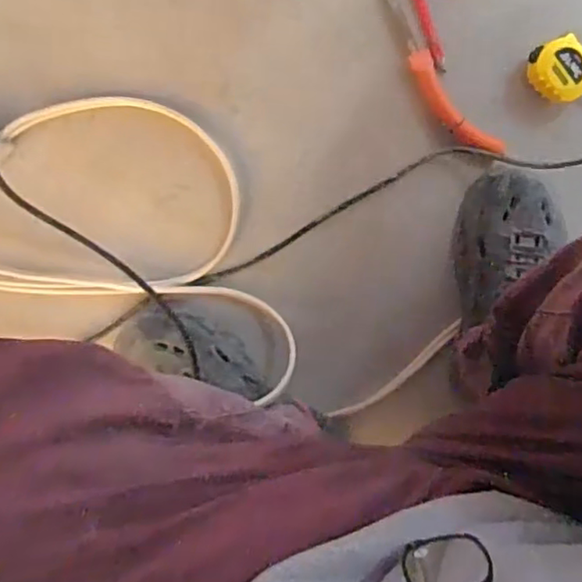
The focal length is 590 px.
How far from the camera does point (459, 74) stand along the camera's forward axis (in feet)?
1.947

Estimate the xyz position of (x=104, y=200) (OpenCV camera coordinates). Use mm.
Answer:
(-185, -96, 628)

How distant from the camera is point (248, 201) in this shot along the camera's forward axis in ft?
2.066

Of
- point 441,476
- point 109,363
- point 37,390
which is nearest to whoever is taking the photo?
point 37,390

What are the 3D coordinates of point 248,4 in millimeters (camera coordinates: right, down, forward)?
(-45, -297, 587)

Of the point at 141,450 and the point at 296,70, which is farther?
the point at 296,70

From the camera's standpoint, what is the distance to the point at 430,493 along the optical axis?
391 mm

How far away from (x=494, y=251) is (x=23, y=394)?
0.452m

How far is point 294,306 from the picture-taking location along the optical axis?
0.668m

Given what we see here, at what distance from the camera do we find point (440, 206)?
0.629 metres

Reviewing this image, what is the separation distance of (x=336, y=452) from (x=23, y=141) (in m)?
0.422

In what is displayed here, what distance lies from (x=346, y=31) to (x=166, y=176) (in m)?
0.240

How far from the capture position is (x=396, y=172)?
62.4 cm

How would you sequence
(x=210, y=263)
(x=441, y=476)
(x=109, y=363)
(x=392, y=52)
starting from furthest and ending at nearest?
(x=210, y=263) > (x=392, y=52) > (x=441, y=476) > (x=109, y=363)

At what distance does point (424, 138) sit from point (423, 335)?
0.220 metres

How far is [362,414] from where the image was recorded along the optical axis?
2.256 feet

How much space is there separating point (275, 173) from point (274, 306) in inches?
5.66

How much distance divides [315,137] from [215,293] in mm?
191

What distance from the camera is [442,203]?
62.8 centimetres

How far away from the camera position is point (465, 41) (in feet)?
1.939

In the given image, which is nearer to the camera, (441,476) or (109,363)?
(109,363)

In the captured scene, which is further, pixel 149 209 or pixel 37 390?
pixel 149 209

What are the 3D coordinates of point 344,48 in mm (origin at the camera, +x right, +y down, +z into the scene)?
(56, -254, 590)
